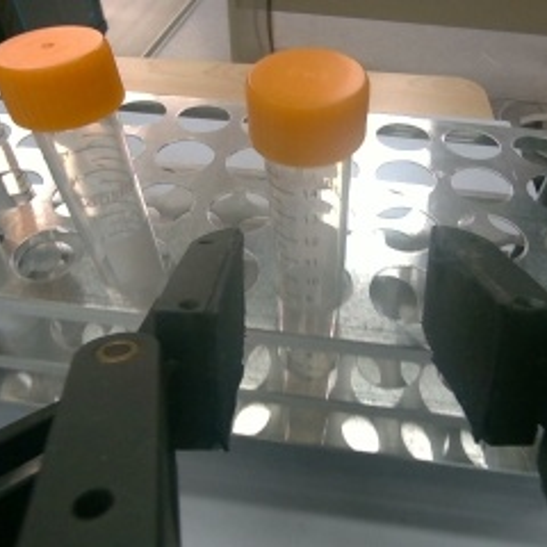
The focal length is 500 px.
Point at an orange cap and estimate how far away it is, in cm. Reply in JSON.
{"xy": [53, 62], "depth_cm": 8.4}
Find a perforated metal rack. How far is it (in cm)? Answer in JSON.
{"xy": [500, 181], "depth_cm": 15.7}
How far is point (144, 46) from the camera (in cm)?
197.6
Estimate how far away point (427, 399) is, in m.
0.135
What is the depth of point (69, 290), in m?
0.121
